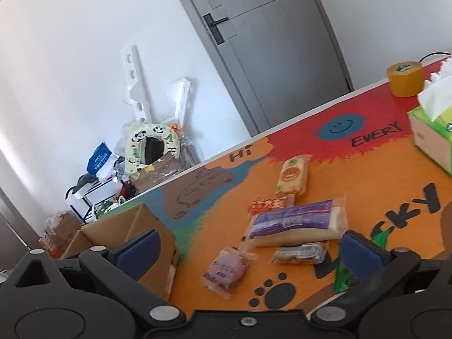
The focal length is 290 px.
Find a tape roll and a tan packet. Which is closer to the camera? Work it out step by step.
Tape roll: pixel (405, 79), depth ≈ 46.4 cm
Tan packet: pixel (292, 176), depth ≈ 40.3 cm
Compare the depths: 40.3 < 46.4
Closer to the camera: tan packet
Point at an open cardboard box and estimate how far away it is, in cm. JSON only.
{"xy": [166, 260], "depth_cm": 34.5}
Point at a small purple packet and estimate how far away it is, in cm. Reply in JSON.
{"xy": [227, 268], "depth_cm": 31.0}
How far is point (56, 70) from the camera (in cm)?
171.0
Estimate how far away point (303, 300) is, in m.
0.26
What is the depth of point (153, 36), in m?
1.70
